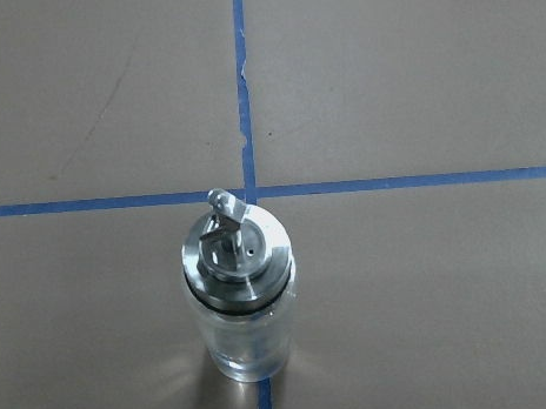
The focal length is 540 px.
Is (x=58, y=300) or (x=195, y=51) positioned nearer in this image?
(x=58, y=300)

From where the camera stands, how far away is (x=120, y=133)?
0.480 m

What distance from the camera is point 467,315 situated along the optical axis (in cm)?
41.0

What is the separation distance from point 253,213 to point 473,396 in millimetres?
234

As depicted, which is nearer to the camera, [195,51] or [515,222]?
[515,222]

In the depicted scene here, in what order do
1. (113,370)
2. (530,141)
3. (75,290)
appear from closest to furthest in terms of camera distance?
1. (113,370)
2. (75,290)
3. (530,141)

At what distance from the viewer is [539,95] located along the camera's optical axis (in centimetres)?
50.4

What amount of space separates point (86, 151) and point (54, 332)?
0.160m

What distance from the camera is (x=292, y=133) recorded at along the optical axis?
1.582 feet

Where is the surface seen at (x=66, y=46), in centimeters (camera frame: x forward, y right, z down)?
(52.5, -20.1, -15.4)

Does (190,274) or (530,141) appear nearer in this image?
(190,274)

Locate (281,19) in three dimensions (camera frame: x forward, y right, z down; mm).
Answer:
(544, 8, -182)

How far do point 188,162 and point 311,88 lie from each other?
13.4 centimetres

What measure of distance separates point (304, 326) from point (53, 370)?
0.186 m

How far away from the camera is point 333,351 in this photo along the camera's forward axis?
1.298ft

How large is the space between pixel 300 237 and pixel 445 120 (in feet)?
0.567

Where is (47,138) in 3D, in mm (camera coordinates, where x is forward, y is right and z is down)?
(477, -200, -59)

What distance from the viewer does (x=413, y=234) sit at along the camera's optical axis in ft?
1.443

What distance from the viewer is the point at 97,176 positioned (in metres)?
0.459

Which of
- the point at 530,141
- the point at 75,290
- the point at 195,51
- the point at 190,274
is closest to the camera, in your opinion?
the point at 190,274

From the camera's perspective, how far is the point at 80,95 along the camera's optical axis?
498 millimetres

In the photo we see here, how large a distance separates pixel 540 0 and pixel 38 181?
1.670ft

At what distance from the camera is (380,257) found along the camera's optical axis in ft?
1.410
